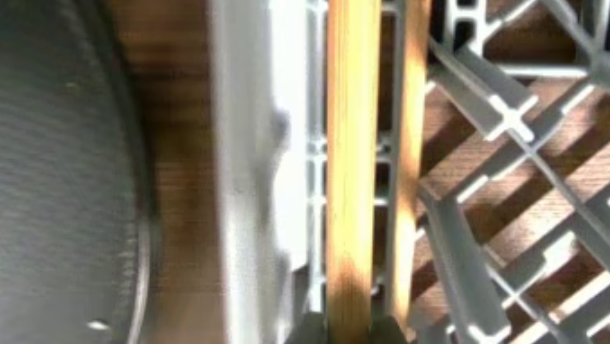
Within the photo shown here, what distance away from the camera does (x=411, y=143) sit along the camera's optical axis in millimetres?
191

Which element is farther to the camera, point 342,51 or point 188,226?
point 188,226

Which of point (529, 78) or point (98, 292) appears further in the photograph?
point (98, 292)

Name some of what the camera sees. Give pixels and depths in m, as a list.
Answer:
- chopsticks (357, 78): 0.081 m
- grey rack (252, 78): 0.113 m

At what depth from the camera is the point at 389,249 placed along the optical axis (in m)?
0.208

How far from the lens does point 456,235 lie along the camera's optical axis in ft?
0.592

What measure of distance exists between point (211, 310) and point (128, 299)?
0.033m

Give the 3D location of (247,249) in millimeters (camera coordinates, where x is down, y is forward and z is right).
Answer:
(16, 125, -12)

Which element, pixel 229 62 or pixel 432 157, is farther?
pixel 432 157

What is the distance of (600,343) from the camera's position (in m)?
0.239

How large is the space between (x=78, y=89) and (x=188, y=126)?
1.65 inches

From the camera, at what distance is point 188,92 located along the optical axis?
217 millimetres

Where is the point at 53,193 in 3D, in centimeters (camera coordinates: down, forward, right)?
(0.8, 23.4, -9.8)

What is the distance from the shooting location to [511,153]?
0.635 ft

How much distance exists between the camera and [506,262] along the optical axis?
23.0 centimetres

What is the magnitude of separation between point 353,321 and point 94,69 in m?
0.159

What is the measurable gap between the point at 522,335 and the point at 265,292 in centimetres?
15.1

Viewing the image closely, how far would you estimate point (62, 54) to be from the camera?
0.214 metres
